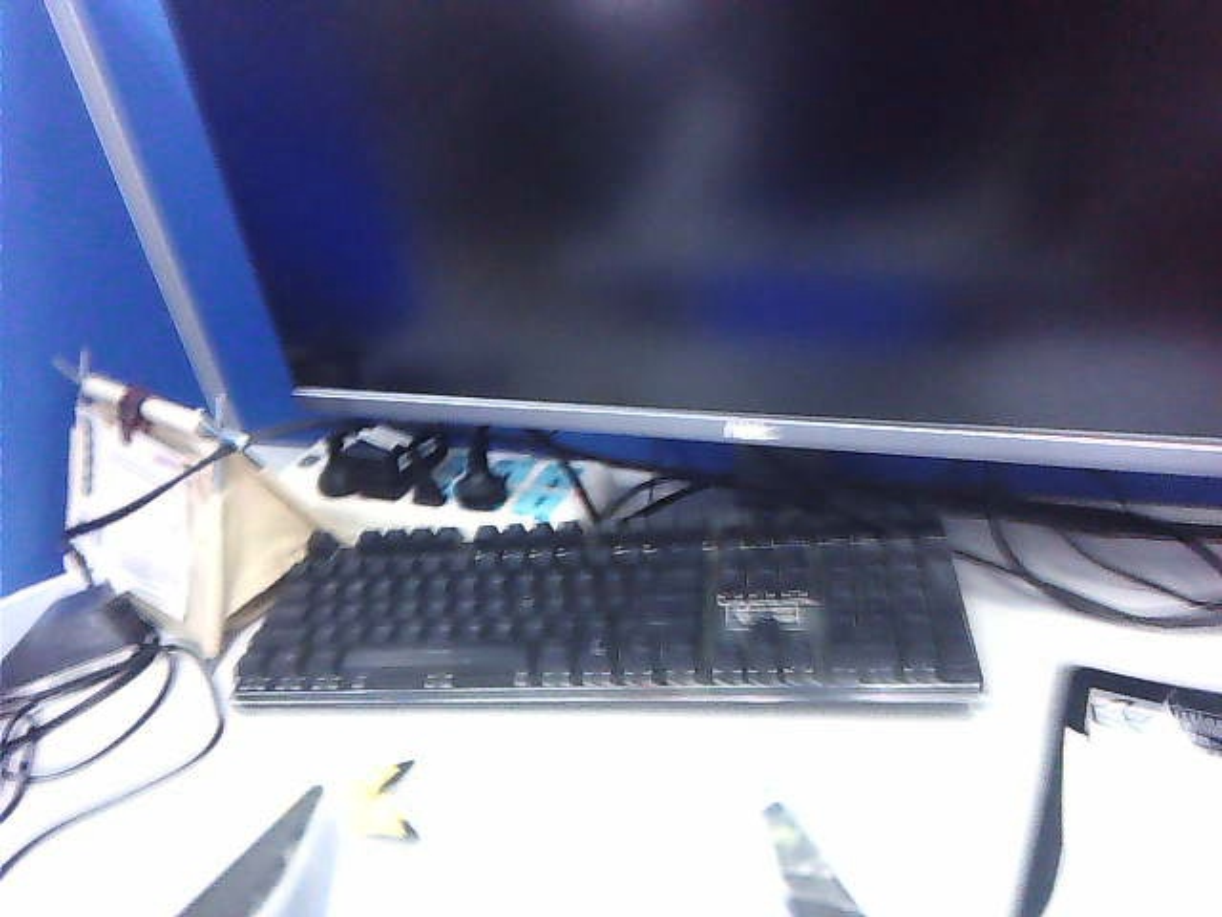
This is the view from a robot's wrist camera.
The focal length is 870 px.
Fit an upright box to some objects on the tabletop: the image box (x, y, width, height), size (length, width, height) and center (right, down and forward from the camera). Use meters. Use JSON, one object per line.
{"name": "black keyboard", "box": [235, 518, 746, 187], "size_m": [0.415, 0.126, 0.048], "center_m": [-0.010, 0.102, 0.528]}

